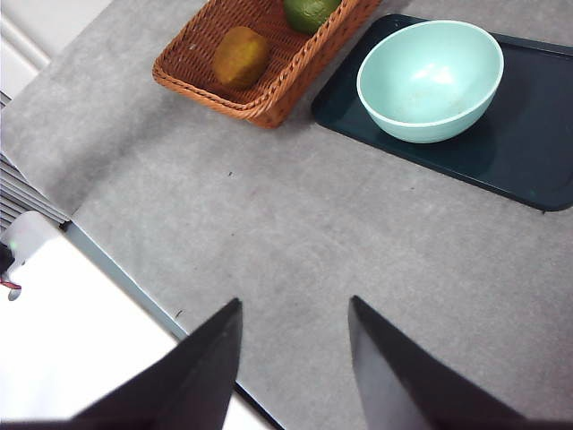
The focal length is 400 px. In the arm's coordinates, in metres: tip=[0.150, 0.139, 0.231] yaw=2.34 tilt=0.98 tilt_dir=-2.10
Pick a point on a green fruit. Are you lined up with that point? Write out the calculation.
Green fruit: pixel (307, 15)
Spot straight below the gripper: (401, 402)
Error right in the picture ≈ -0.041 m
Error up in the picture ≈ 0.392 m
Picture right, in the arm's axes = (cos(yaw), sin(yaw)) = (cos(2.34), sin(2.34)) = (-0.696, 0.718)
Picture up, in the arm's axes = (-sin(yaw), cos(yaw)) = (-0.718, -0.696)
Move = error right * picture right + error up * picture up = -0.041 * (-0.696, 0.718) + 0.392 * (-0.718, -0.696) = (-0.253, -0.302) m
Target = tip + move = (0.150, 0.139) + (-0.253, -0.302) = (-0.103, -0.163) m
Distance to move = sqrt((-0.253)^2 + (-0.302)^2) = 0.394 m
Lined up (within 0.02 m)? 0.394 >= 0.02, so no
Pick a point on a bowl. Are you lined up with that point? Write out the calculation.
Bowl: pixel (428, 81)
Spot straight below the gripper: (401, 402)
Error right in the picture ≈ 0.069 m
Error up in the picture ≈ 0.287 m
Picture right, in the arm's axes = (cos(yaw), sin(yaw)) = (cos(2.34), sin(2.34)) = (-0.696, 0.718)
Picture up, in the arm's axes = (-sin(yaw), cos(yaw)) = (-0.718, -0.696)
Move = error right * picture right + error up * picture up = 0.069 * (-0.696, 0.718) + 0.287 * (-0.718, -0.696) = (-0.254, -0.150) m
Target = tip + move = (0.150, 0.139) + (-0.254, -0.150) = (-0.104, -0.011) m
Distance to move = sqrt((-0.254)^2 + (-0.150)^2) = 0.295 m
Lined up (within 0.02 m)? 0.295 >= 0.02, so no
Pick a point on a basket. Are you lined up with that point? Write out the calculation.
Basket: pixel (299, 55)
Spot straight below the gripper: (401, 402)
Error right in the picture ≈ -0.047 m
Error up in the picture ≈ 0.310 m
Picture right, in the arm's axes = (cos(yaw), sin(yaw)) = (cos(2.34), sin(2.34)) = (-0.696, 0.718)
Picture up, in the arm's axes = (-sin(yaw), cos(yaw)) = (-0.718, -0.696)
Move = error right * picture right + error up * picture up = -0.047 * (-0.696, 0.718) + 0.310 * (-0.718, -0.696) = (-0.190, -0.250) m
Target = tip + move = (0.150, 0.139) + (-0.190, -0.250) = (-0.040, -0.111) m
Distance to move = sqrt((-0.190)^2 + (-0.250)^2) = 0.314 m
Lined up (within 0.02 m)? 0.314 >= 0.02, so no
